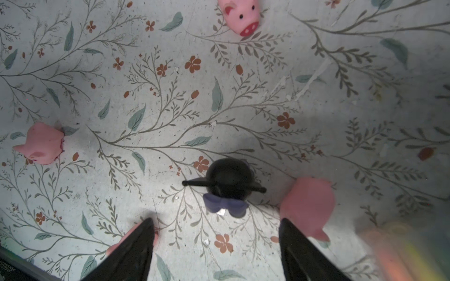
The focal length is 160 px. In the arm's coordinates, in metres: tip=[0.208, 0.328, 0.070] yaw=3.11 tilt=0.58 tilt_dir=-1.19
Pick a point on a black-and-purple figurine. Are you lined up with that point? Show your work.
Black-and-purple figurine: pixel (230, 183)
Spot straight below the gripper: (220, 217)
Gap right in the picture ≈ 0.006 m
Gap up in the picture ≈ 0.021 m
Picture right, in the arm's axes = (cos(yaw), sin(yaw)) = (cos(3.11), sin(3.11)) = (-1.000, 0.032)
Picture up, in the arm's axes = (-sin(yaw), cos(yaw)) = (-0.032, -1.000)
Move = gap right × picture right + gap up × picture up = 0.006 × (-1.000, 0.032) + 0.021 × (-0.032, -1.000) = (-0.007, -0.021) m
Goal = tip + move = (0.208, 0.328) + (-0.007, -0.021) = (0.201, 0.307) m
Distance to move = √((-0.007)² + (-0.021)²) = 0.022 m
Lined up (within 0.02 m)? 0.022 ≥ 0.02, so no
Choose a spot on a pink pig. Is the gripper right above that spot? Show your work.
Pink pig: pixel (241, 11)
Spot straight below the gripper: (220, 217)
Gap right in the picture ≈ 0.014 m
Gap up in the picture ≈ 0.150 m
Picture right, in the arm's axes = (cos(yaw), sin(yaw)) = (cos(3.11), sin(3.11)) = (-1.000, 0.032)
Picture up, in the arm's axes = (-sin(yaw), cos(yaw)) = (-0.032, -1.000)
Move = gap right × picture right + gap up × picture up = 0.014 × (-1.000, 0.032) + 0.150 × (-0.032, -1.000) = (-0.019, -0.150) m
Goal = tip + move = (0.208, 0.328) + (-0.019, -0.150) = (0.189, 0.178) m
Distance to move = √((-0.019)² + (-0.150)²) = 0.151 m
Lined up (within 0.02 m)? 0.151 ≥ 0.02, so no
